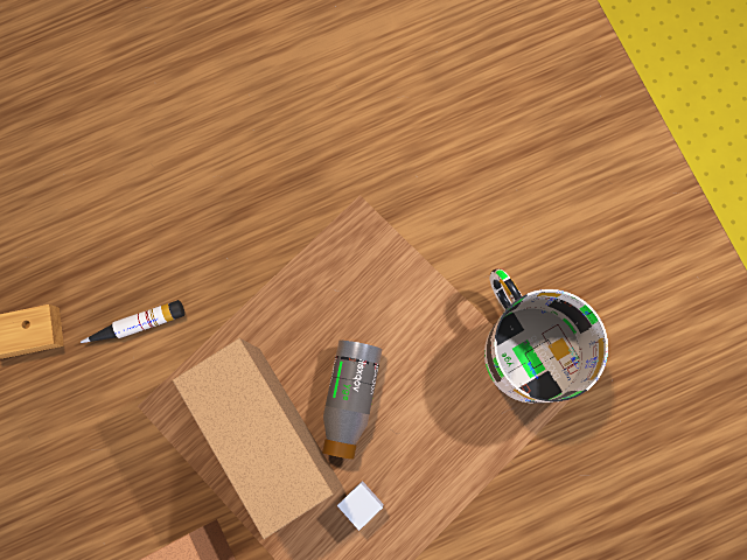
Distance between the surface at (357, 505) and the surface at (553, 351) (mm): 235
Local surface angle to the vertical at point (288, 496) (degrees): 90
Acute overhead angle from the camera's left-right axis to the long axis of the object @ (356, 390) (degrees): 79
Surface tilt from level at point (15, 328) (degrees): 1
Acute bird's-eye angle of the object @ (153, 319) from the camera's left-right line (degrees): 19
